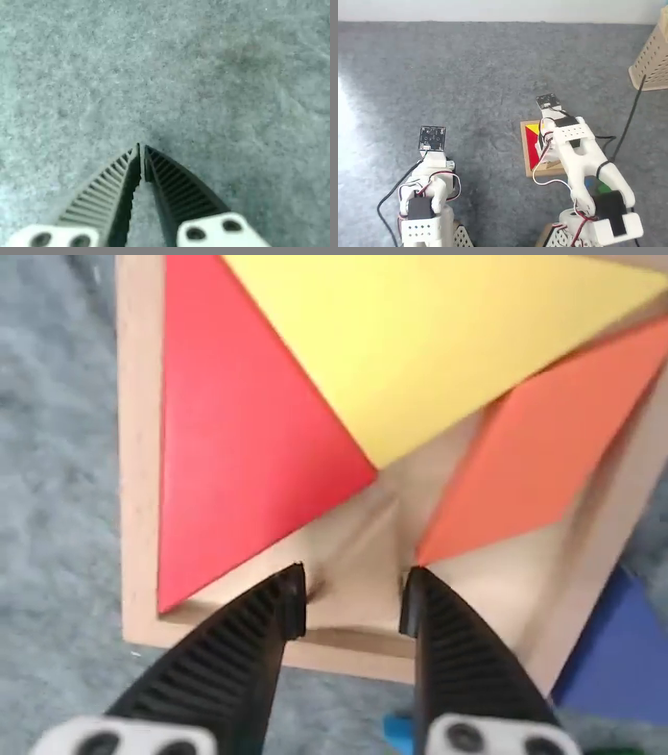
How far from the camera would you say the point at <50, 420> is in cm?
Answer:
11.5 cm
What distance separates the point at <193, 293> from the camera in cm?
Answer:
9.5 cm
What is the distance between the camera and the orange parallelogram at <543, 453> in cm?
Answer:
10.7 cm
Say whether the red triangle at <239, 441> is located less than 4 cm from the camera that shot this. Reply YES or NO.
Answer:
NO
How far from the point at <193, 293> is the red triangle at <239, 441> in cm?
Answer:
3.1 cm
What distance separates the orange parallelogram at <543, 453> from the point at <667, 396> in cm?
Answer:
2.8 cm
